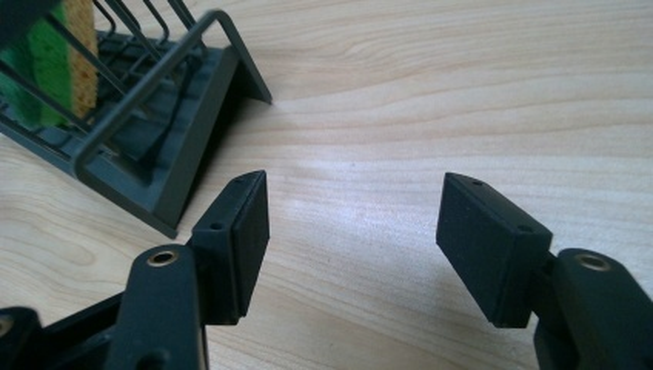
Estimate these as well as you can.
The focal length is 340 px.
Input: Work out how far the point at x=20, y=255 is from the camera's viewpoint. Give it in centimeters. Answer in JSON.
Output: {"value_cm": 18.9}
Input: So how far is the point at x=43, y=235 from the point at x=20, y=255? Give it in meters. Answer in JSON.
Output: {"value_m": 0.015}
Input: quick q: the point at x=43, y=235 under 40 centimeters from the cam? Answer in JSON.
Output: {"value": true}
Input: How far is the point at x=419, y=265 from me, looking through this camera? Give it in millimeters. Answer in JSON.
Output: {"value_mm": 127}
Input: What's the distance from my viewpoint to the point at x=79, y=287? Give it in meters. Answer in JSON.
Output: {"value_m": 0.166}
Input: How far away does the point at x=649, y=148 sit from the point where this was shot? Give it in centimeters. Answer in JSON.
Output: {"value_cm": 12.6}
